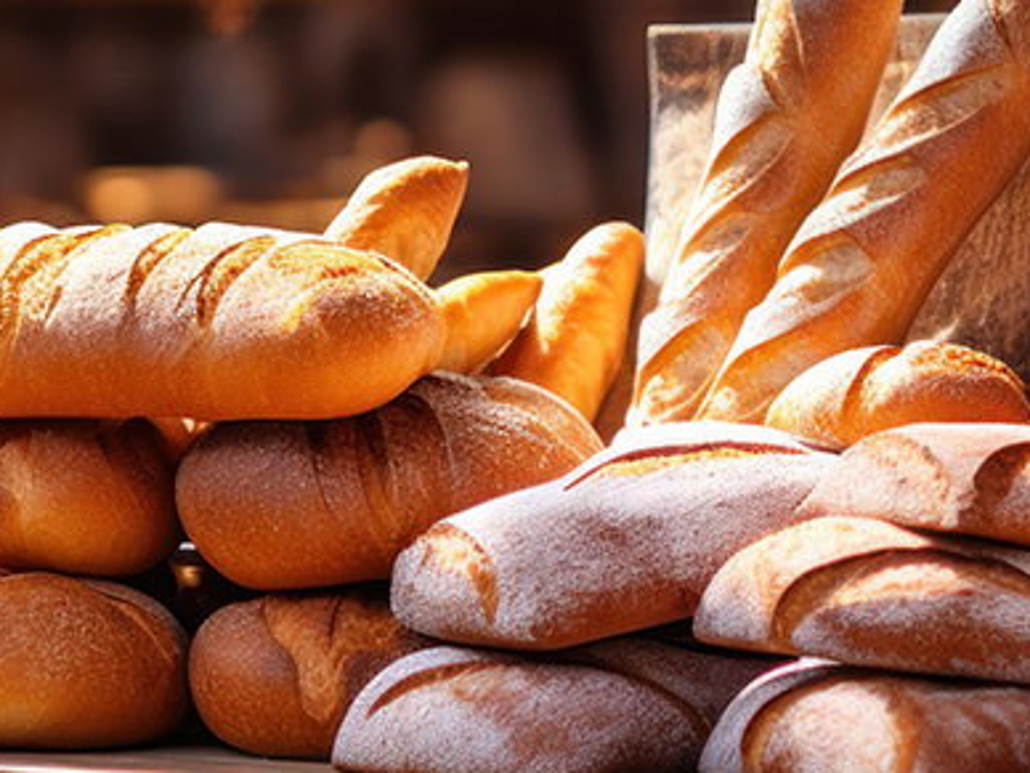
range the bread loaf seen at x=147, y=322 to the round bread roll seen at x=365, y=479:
0.13 meters
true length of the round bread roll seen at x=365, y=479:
0.21 meters
